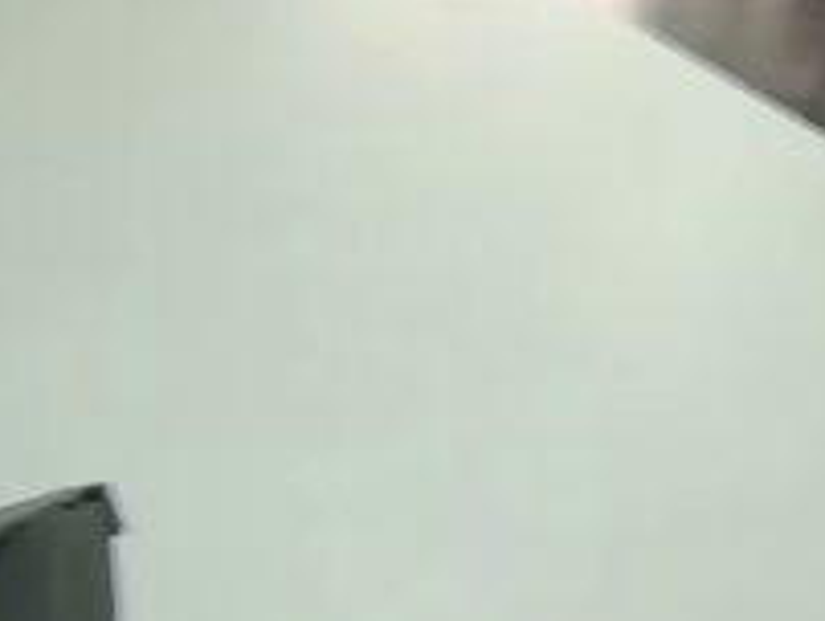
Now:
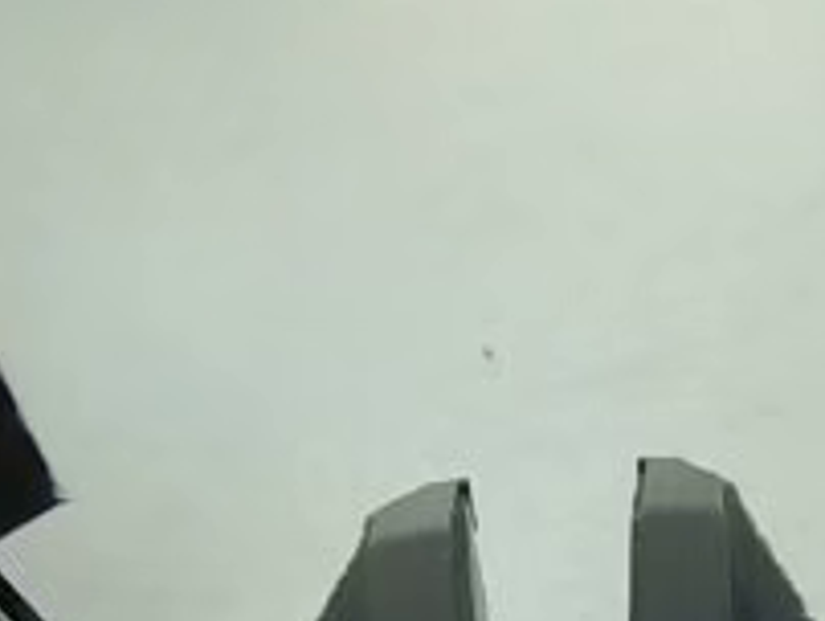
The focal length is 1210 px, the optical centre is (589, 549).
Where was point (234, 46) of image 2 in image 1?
[207, 318]
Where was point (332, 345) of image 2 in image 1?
out of view
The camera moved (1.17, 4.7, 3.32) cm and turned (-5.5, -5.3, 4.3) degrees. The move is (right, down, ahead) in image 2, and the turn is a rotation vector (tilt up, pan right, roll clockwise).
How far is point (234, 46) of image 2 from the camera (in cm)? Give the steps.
In image 1: (207, 318)
Lens distortion: small
Corrected for the turn = (207, 318) rotated by (5.5, 5.3, -4.3) degrees = (300, 228)
Parallax in y = 228 - 46 = 182 px
Pixels from centre = 228 - 549 = -321 px
Depth = (focal length · move down - pixels from centre · move ahead) / parallax = (1210 · 4.7 - (-321) · 3.32) / 182 = (5687 - (-1065.72)) / 182 = 6752.72 / 182 = 37.1 cm
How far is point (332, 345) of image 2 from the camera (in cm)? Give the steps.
In image 1: out of view, so can't triangulate
Estimated depth ≈ 27.6 cm
